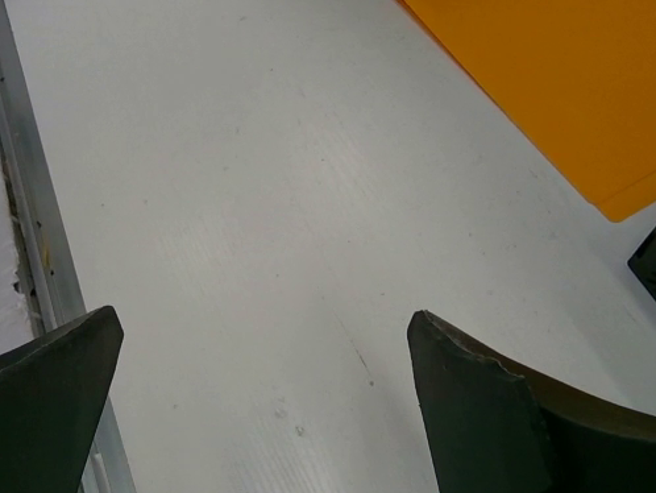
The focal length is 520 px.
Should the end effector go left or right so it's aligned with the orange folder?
right
